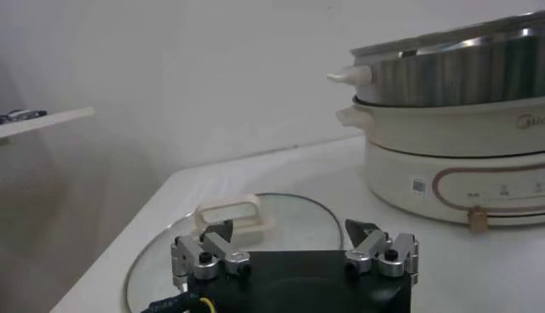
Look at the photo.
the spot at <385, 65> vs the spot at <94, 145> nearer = The spot at <385, 65>
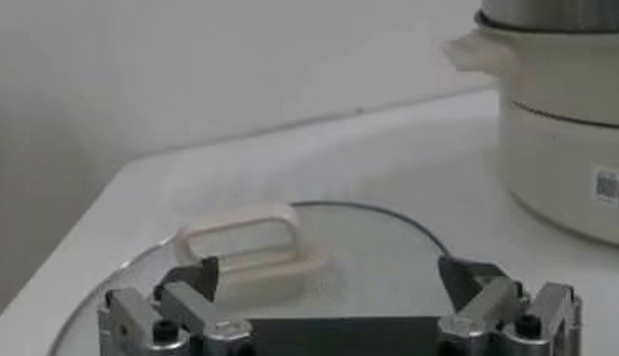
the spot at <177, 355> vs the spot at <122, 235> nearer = The spot at <177, 355>
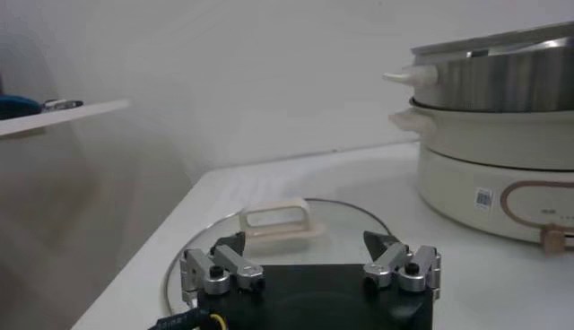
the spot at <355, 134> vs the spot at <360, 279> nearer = The spot at <360, 279>
